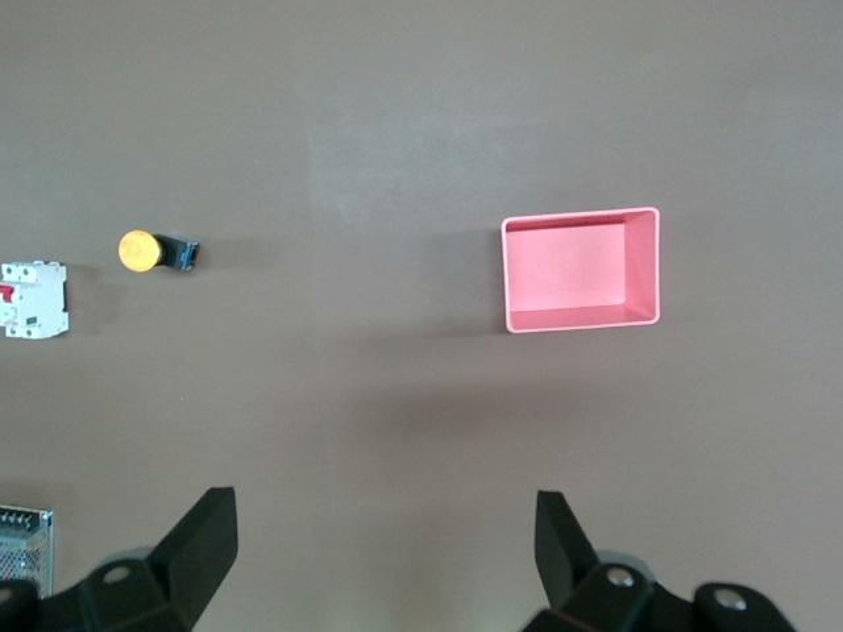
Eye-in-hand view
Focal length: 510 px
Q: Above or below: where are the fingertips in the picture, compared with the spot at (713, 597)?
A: Above
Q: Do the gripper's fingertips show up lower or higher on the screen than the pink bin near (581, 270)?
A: Lower
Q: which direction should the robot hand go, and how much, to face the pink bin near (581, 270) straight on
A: Right: 18.1cm, up: 6.6cm
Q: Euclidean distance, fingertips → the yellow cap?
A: 42.4cm
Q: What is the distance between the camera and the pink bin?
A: 54.2cm
